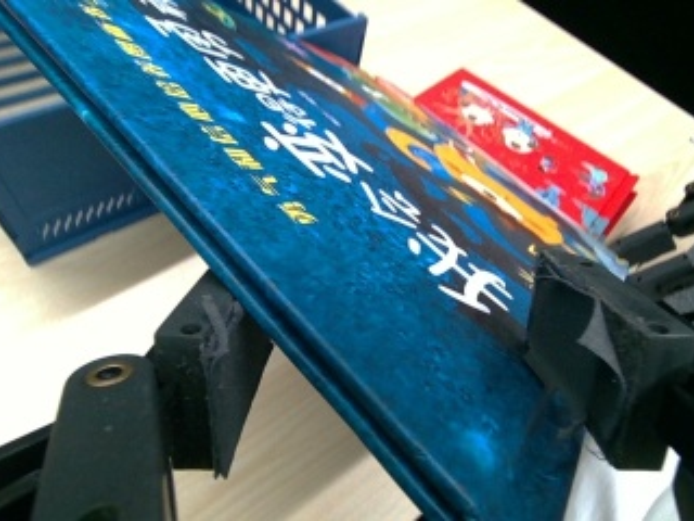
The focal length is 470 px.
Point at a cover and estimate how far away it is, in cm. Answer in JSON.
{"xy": [369, 233], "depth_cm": 12.2}
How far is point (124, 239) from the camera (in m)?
0.301
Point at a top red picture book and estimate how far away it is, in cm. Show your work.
Position in the image: (577, 179)
Edge pixels: (435, 85), (624, 212)
Size in pixels = √((624 - 435)² + (212 - 85)²) = 228 px
Actual size ≈ 17.7 cm
Depth = focal length × actual size / size in pixels = 470 × 17.7 / 228 = 36.5 cm
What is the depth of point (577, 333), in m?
0.085
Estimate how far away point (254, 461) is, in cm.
24.0
